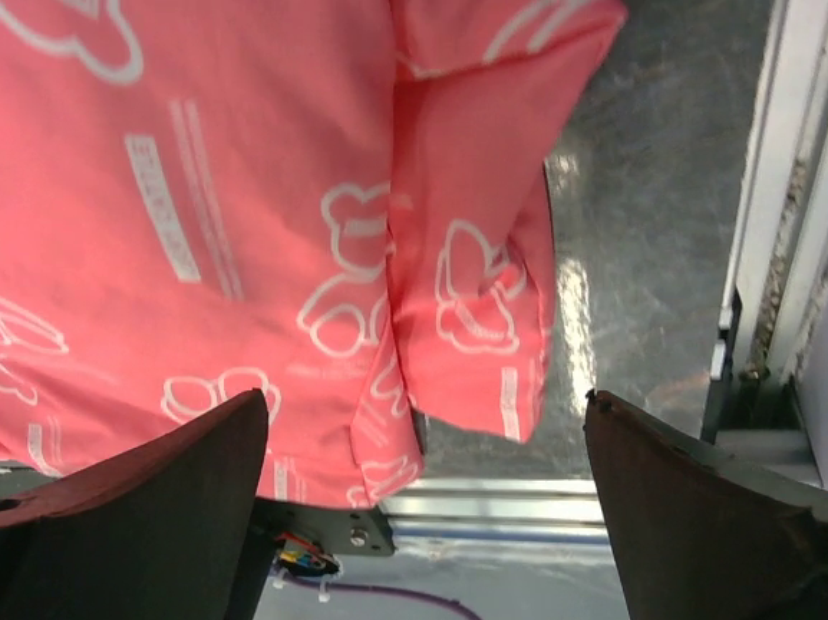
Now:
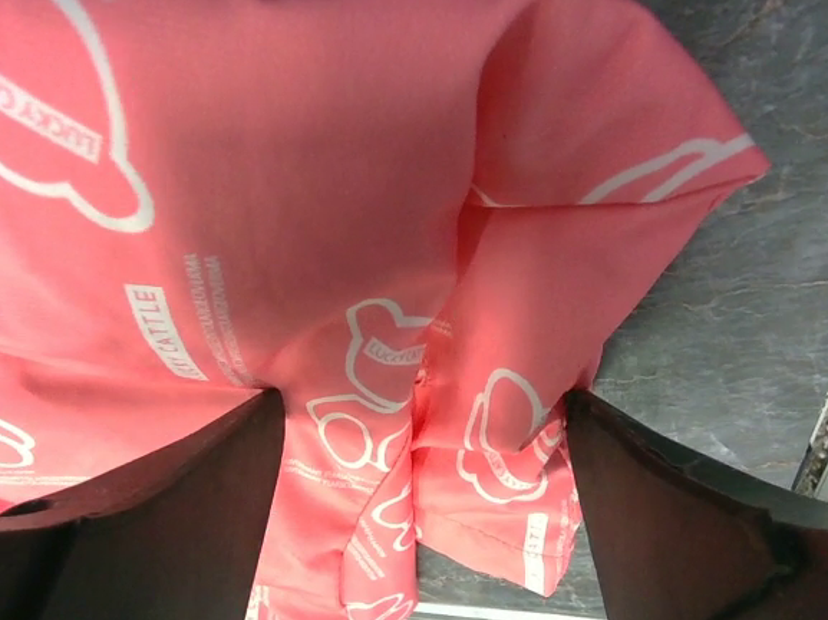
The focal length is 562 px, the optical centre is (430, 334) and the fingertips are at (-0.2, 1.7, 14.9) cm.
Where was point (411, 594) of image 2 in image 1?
[414, 457]
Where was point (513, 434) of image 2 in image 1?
[471, 277]
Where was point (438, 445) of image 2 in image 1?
[415, 309]
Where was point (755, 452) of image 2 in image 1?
[682, 303]
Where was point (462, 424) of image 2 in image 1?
[431, 282]
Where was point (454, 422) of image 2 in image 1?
[424, 283]
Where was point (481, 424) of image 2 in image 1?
[446, 276]
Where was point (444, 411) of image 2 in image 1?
[415, 277]
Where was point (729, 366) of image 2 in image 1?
[648, 224]
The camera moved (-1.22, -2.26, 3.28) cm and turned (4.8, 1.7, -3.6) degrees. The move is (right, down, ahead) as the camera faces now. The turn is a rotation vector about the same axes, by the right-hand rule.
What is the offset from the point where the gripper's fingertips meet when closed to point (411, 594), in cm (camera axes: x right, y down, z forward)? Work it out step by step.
In image 1: (414, 457)
Lens distortion: small
Without the rotation = (414, 457) rotated by (-4.8, -1.7, 3.6) degrees = (387, 506)
Disparity in y = 506 - 594 = -88 px
Pixels from centre = 506 - 334 = 172 px
Depth = (focal length * move down - pixels from centre * move ahead) / disparity = (562 * (-2.26) - 172 * 3.28) / (-88) = (-1270.12 - 564.16) / (-88) = -1834.28 / (-88) = 20.8 cm
Right of the camera = (x - centre x) * depth / focal length = (411 - 430) * 20.8 / 562 = -0.7 cm
Down from the camera = (y - centre y) * depth / focal length = (594 - 334) * 20.8 / 562 = 9.6 cm
From the fingertips = (right, down, depth) - fingertips = (-0.7, 9.6, 20.8) - (-0.2, 1.7, 14.9) = (-0.5, 7.9, 5.9) cm
Between the fingers? no
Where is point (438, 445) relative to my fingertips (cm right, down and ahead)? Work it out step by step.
In image 1: (415, 309)
Lens distortion: small
Without the rotation = (415, 309) rotated by (-4.8, -1.7, 3.6) degrees = (398, 355)
Disparity in y = 355 - 445 = -90 px
Pixels from centre = 355 - 334 = 21 px
Depth = (focal length * move down - pixels from centre * move ahead) / disparity = (562 * (-2.26) - 21 * 3.28) / (-90) = (-1270.12 - 68.88) / (-90) = -1339 / (-90) = 14.9 cm
Right of the camera = (x - centre x) * depth / focal length = (438 - 430) * 14.9 / 562 = 0.2 cm
Down from the camera = (y - centre y) * depth / focal length = (445 - 334) * 14.9 / 562 = 2.9 cm
From the fingertips = (right, down, depth) - fingertips = (0.2, 2.9, 14.9) - (-0.2, 1.7, 14.9) = (0.4, 1.2, 0.0) cm
Between the fingers? yes
